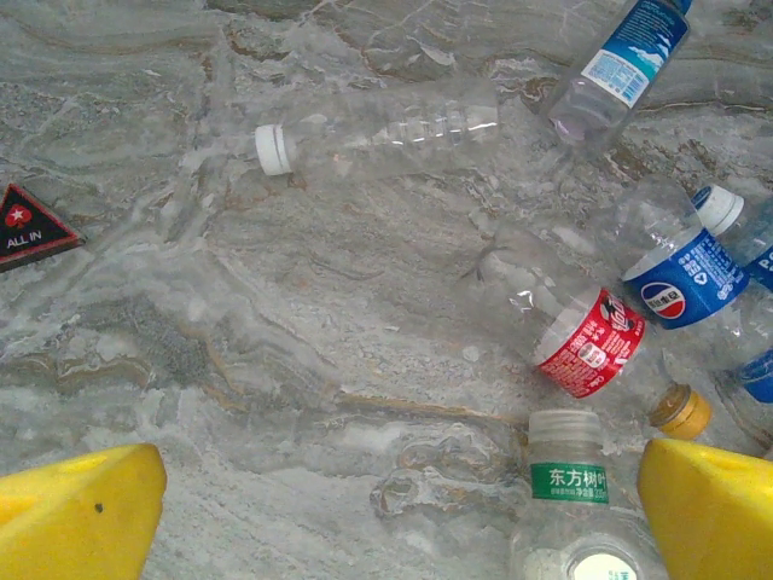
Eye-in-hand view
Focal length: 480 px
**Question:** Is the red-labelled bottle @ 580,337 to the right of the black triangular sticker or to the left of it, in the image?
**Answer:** Right.

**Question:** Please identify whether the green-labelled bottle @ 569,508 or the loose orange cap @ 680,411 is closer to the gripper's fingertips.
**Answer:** The green-labelled bottle.

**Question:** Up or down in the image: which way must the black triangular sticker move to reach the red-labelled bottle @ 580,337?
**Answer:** Down.

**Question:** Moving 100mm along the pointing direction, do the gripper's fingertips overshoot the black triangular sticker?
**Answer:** No.

